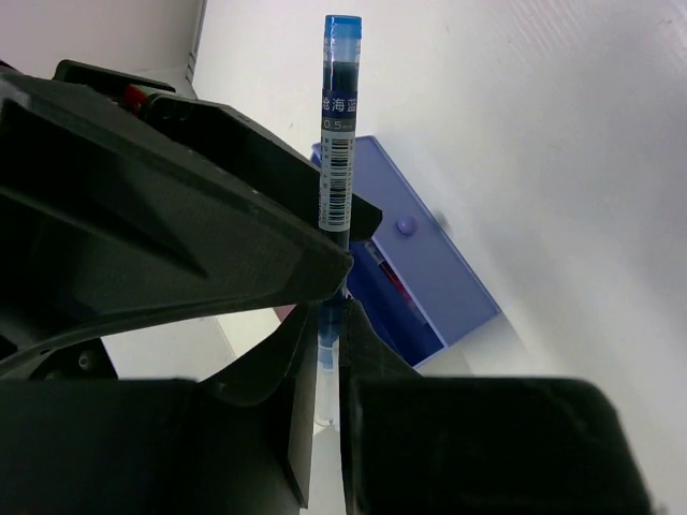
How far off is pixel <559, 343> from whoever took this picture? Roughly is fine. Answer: That's 0.34 metres.
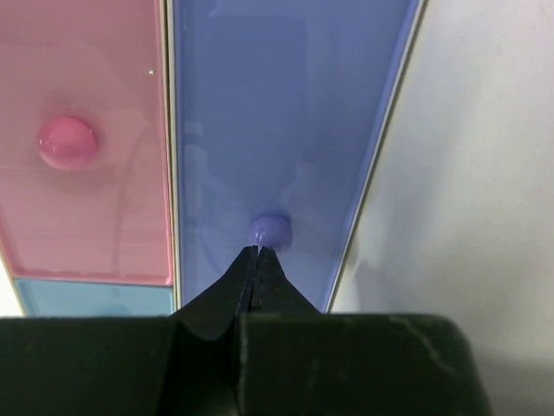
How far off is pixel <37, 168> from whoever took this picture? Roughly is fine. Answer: That's 0.14 metres.
